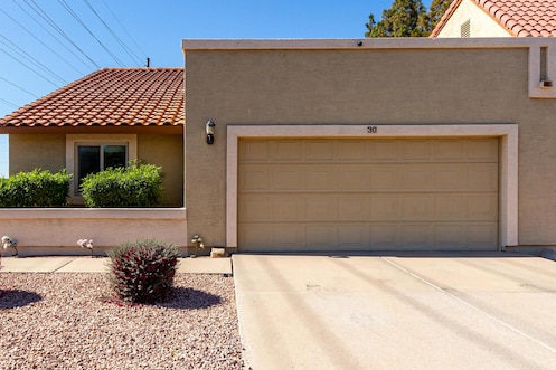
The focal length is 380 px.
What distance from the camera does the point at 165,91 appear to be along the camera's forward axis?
11.9m

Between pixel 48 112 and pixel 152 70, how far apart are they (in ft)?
17.1

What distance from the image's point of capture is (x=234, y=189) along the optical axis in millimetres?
8005

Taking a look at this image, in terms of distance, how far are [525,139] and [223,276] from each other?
6.72 meters

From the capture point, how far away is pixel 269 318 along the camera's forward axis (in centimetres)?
458

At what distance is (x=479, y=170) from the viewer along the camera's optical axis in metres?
8.02

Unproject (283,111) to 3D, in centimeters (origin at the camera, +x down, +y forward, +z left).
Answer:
(-156, 799, -13)

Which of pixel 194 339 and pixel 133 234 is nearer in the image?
pixel 194 339

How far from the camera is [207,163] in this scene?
26.3 feet

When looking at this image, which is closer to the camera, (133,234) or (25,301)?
(25,301)

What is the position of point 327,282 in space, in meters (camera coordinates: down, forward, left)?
(1.52, 6.00, -0.78)

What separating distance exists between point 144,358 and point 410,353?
96.3 inches

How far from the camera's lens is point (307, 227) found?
27.0ft

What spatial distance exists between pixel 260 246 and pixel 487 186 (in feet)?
16.8

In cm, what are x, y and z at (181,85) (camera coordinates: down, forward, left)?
(-329, 1269, 314)

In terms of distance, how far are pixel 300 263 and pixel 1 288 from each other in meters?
4.56

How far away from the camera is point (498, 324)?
4214mm

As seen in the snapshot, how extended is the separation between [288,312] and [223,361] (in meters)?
1.38

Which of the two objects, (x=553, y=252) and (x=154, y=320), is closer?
(x=154, y=320)

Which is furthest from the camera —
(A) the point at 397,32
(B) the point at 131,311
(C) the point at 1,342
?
(A) the point at 397,32

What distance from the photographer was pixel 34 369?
11.3 ft

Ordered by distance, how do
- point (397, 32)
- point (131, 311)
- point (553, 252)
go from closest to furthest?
point (131, 311)
point (553, 252)
point (397, 32)

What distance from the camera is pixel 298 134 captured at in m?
7.96
